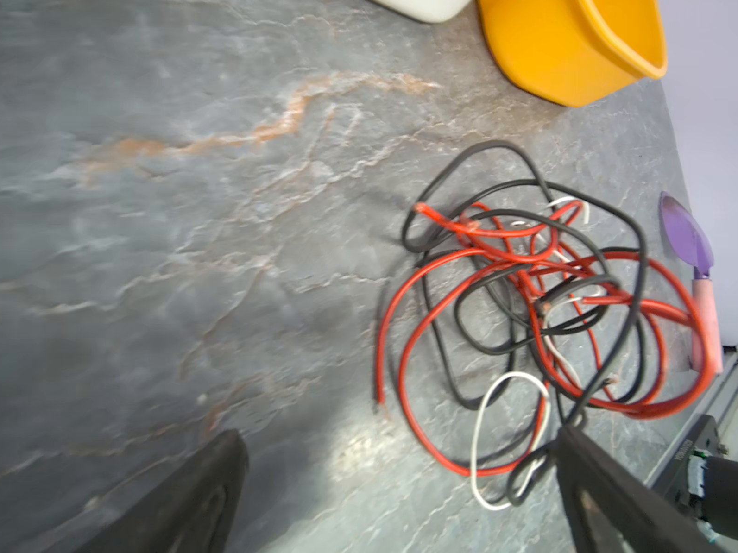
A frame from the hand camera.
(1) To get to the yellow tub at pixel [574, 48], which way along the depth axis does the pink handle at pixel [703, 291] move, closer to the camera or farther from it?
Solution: closer
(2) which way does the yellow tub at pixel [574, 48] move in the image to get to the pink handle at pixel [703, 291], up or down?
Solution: down
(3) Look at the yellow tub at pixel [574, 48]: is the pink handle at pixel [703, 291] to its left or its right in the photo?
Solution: right
